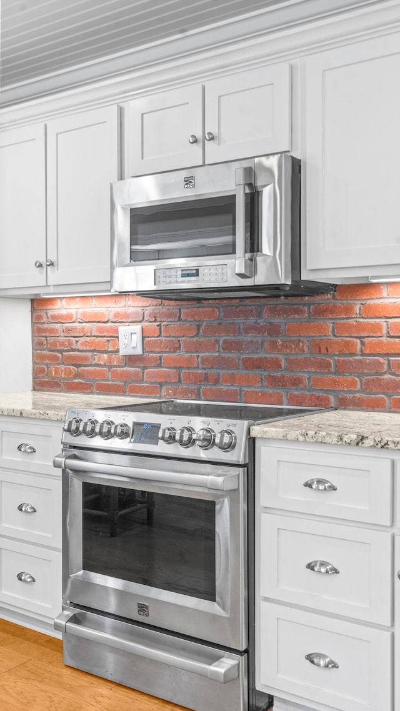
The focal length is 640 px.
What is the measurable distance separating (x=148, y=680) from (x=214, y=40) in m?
2.57

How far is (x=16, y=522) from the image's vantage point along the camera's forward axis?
105 inches

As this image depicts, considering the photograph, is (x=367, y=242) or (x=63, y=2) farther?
(x=63, y=2)

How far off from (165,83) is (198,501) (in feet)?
5.28

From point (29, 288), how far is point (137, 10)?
51.3 inches

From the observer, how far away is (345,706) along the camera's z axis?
186cm

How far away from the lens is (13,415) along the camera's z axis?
263 cm

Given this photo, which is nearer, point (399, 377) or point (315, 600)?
point (315, 600)

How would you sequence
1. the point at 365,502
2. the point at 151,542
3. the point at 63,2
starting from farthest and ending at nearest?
the point at 63,2
the point at 151,542
the point at 365,502

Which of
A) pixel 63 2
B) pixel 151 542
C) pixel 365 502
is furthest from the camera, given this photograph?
pixel 63 2

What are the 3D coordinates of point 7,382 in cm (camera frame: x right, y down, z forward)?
(-100, 14, 333)

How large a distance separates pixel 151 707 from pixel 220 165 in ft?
6.10

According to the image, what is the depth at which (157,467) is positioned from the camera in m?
2.15

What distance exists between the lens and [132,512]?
2.22 m

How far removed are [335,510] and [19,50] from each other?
2581 millimetres

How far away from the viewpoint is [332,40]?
7.06 feet

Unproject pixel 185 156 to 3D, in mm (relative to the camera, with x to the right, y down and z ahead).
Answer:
(-56, -762, 2453)

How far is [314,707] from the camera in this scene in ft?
6.31

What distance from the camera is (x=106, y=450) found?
2.29 metres

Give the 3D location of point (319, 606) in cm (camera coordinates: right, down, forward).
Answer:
(35, 74, 189)

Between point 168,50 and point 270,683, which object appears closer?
point 270,683

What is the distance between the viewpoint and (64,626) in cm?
234

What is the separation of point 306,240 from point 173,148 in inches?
26.5
